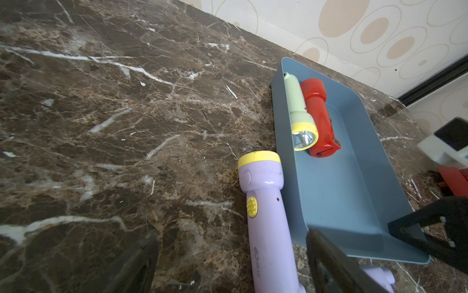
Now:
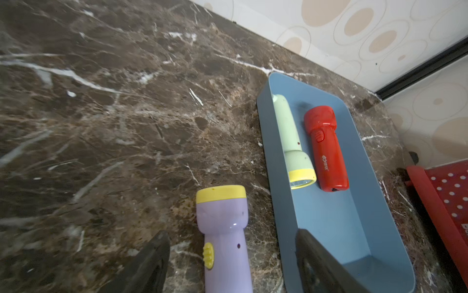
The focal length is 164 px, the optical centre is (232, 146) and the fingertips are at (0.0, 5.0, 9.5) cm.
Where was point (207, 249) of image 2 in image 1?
[251, 201]
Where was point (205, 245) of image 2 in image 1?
[249, 199]
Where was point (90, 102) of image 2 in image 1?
[155, 90]
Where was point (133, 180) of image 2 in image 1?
[187, 149]
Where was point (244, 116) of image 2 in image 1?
[271, 109]
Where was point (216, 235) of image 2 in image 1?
[259, 189]
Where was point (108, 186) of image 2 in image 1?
[170, 151]
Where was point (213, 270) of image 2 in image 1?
[256, 218]
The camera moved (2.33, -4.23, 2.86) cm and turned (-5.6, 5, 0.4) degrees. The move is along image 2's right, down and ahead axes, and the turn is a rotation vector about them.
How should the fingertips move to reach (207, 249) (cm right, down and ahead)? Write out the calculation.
In image 1: (251, 201)
Lens distortion: small
With the camera's turn undone = (251, 201) rotated by (5.6, -5, -0.4) degrees = (237, 183)
Parallax in y = 183 - 249 = -66 px
Pixels from centre = 183 - 146 = 37 px
Depth = (focal length * move down - pixels from centre * move ahead) / parallax = (164 * (-4.23) - 37 * 2.86) / (-66) = (-693.72 - 105.82) / (-66) = -799.54 / (-66) = 12.1 cm
Right of the camera: about -1.8 cm
Down from the camera: about 7.1 cm
From the fingertips = (right, down, depth) - fingertips = (-1.8, 7.1, 12.1) - (0.0, 5.0, 9.5) = (-1.8, 2.1, 2.6) cm
Between the fingers? no
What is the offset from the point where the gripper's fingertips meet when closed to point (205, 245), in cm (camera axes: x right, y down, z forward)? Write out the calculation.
In image 1: (249, 199)
Lens distortion: small
With the camera's turn undone = (249, 199) rotated by (5.6, -5, -0.4) degrees = (235, 181)
Parallax in y = 181 - 245 = -64 px
Pixels from centre = 181 - 146 = 35 px
Depth = (focal length * move down - pixels from centre * move ahead) / parallax = (164 * (-4.23) - 35 * 2.86) / (-64) = (-693.72 - 100.1) / (-64) = -793.82 / (-64) = 12.4 cm
Right of the camera: about -2.0 cm
Down from the camera: about 7.0 cm
From the fingertips = (right, down, depth) - fingertips = (-2.0, 7.0, 12.4) - (0.0, 5.0, 9.5) = (-2.0, 2.0, 2.9) cm
Between the fingers? no
